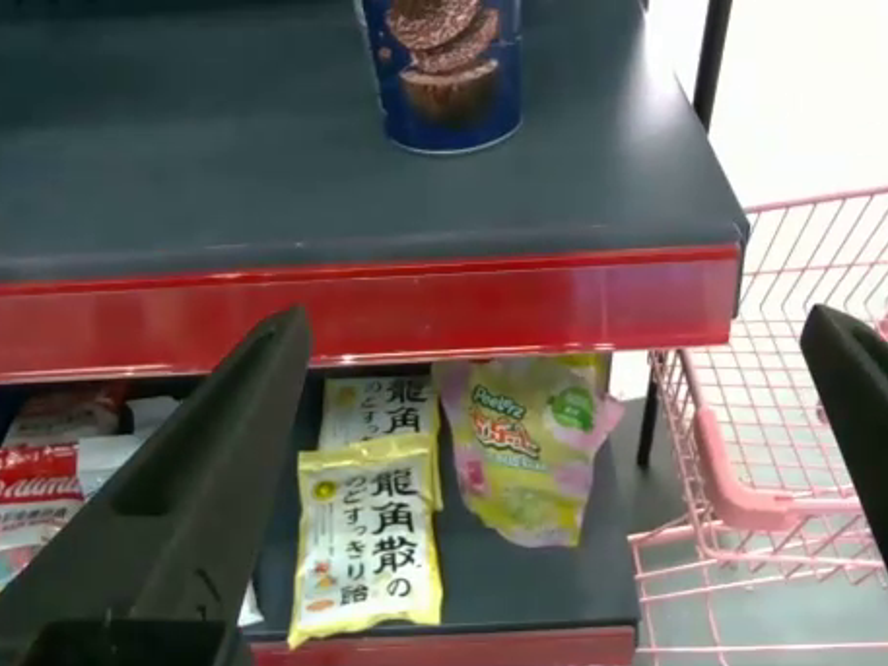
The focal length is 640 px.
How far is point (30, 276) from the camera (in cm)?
23.3
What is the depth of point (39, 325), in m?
0.234
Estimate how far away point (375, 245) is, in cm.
23.7
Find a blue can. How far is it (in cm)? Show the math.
Pixel: (444, 41)
Opposite edges: (377, 76), (519, 76)
Size in the image = 519 - 377 = 142 px
Actual size ≈ 5.9 cm
Distance from the camera = focal length × actual size / size in the image = 640 × 5.9 / 142 = 26.6 cm
